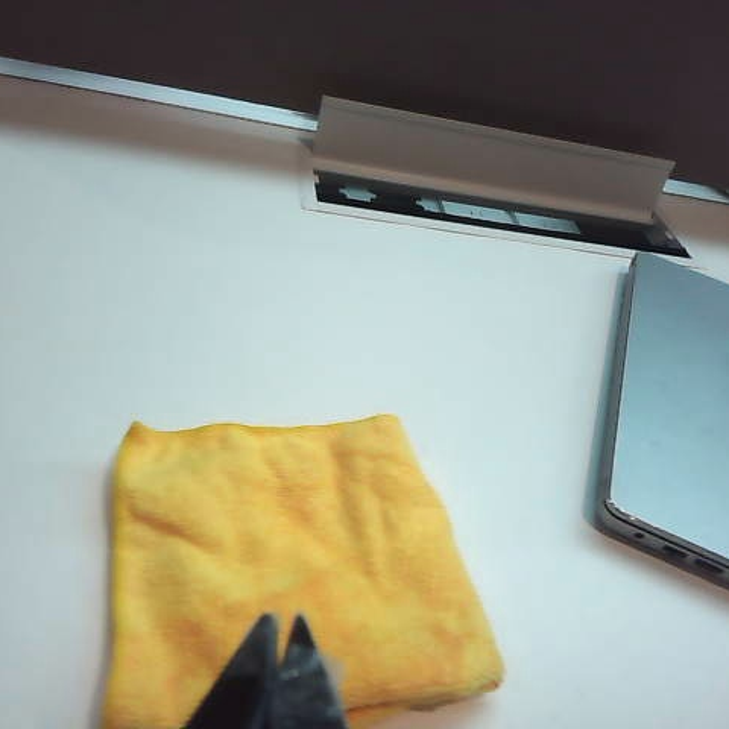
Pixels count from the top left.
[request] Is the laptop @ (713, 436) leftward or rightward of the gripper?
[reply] right
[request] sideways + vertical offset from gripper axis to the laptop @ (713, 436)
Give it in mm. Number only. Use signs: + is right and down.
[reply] [241, 178]
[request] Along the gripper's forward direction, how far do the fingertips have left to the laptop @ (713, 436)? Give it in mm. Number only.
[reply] 308
